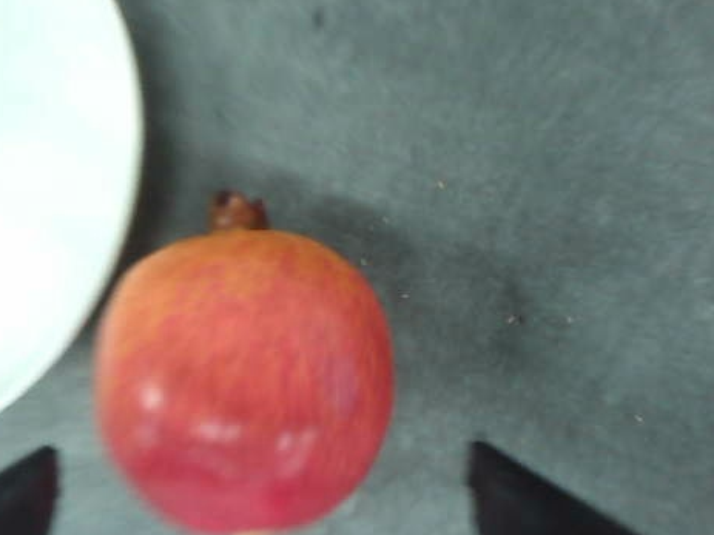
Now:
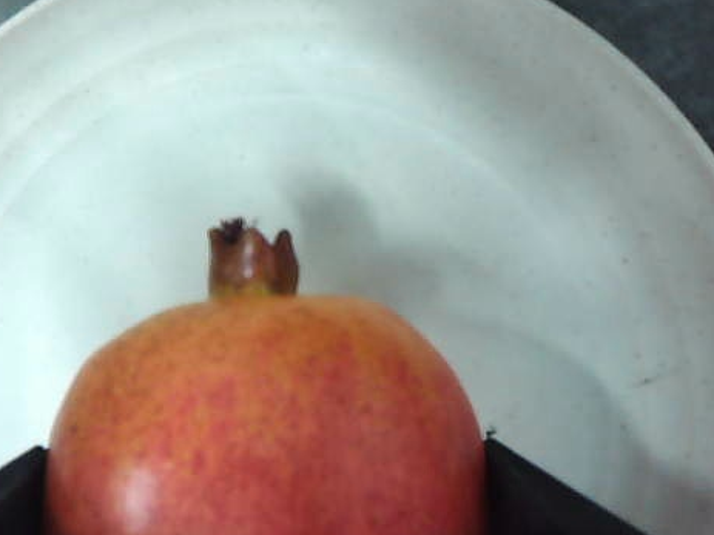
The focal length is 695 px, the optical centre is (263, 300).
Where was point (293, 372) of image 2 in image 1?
moved
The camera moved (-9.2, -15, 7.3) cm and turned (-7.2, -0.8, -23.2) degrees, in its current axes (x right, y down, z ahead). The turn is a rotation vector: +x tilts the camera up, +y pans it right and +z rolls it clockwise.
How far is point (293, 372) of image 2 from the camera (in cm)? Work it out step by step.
Same point in image 1: it moved, so can't triangulate
Depth ≈ 9.5 cm
